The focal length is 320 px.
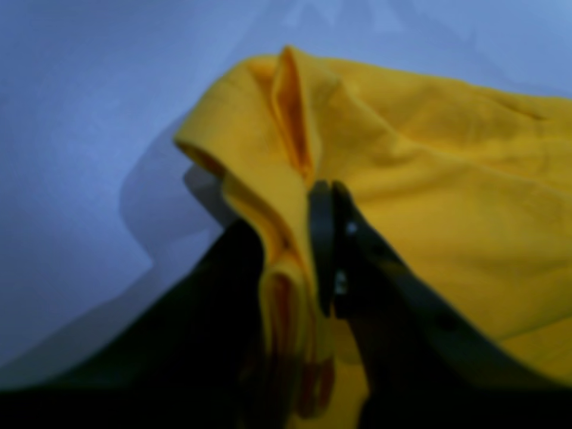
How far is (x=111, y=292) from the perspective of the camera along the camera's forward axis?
0.121 metres

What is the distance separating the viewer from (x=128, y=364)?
56mm

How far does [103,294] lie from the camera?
0.120 metres

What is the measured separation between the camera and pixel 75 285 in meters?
0.118

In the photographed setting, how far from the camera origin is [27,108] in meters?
0.116

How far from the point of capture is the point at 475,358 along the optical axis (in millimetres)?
55

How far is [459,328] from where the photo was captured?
0.201 ft

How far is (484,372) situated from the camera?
0.052m

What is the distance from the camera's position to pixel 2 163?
11.4 cm
